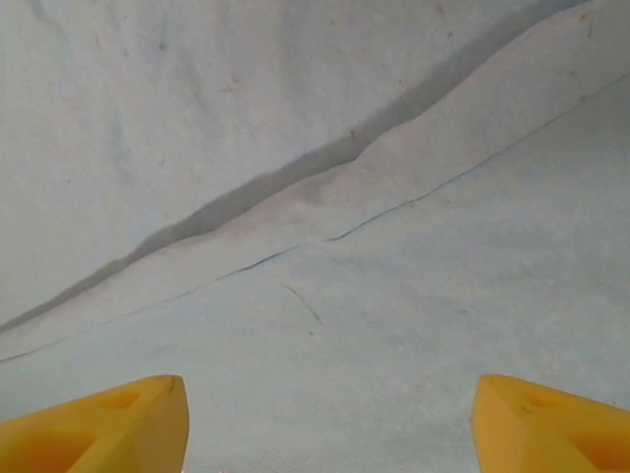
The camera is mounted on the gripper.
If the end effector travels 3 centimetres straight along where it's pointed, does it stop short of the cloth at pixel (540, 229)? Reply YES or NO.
YES.
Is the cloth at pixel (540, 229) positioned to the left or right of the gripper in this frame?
right
